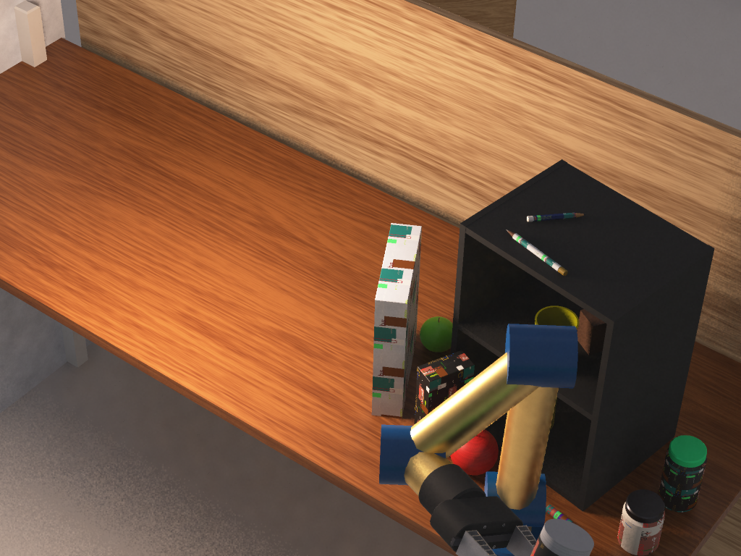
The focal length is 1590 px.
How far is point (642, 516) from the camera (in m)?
2.497
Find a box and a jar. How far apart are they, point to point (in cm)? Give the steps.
Box: pixel (396, 320), depth ≈ 262.5 cm
Jar: pixel (682, 473), depth ≈ 256.2 cm
Difference across the image ≈ 52.2 cm
Depth difference = 262.5 - 256.2 = 6.3 cm
Distance = √(difference across the image² + depth difference²) = √(52.2² + 6.3²) = 52.6 cm
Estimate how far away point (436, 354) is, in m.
2.900
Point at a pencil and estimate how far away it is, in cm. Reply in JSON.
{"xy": [553, 216], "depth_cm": 251.5}
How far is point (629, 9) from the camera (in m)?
5.601
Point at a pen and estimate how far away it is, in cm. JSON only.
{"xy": [538, 253], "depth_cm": 244.5}
